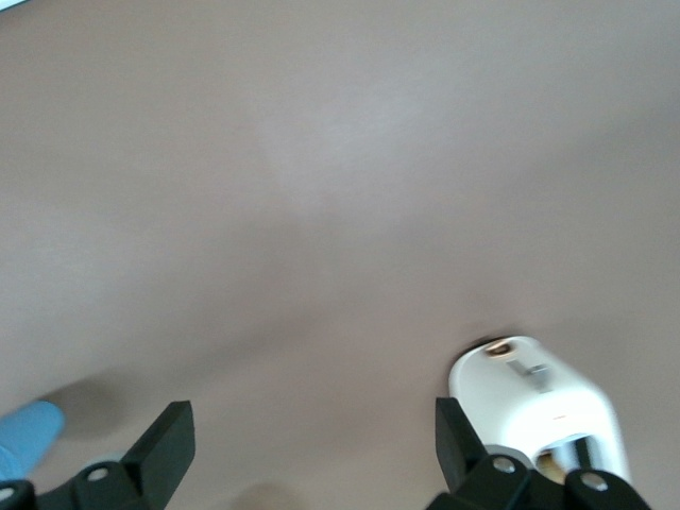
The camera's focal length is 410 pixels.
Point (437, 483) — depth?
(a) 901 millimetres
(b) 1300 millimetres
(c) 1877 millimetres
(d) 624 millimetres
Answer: (d) 624 millimetres
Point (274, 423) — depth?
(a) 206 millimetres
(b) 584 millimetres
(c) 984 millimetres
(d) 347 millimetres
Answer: (b) 584 millimetres
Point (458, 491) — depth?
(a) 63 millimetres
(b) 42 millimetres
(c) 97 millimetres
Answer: (c) 97 millimetres
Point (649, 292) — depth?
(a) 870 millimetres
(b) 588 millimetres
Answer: (b) 588 millimetres
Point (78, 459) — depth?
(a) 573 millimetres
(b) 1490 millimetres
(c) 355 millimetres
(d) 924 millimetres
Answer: (a) 573 millimetres
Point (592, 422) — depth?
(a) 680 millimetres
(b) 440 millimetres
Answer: (b) 440 millimetres
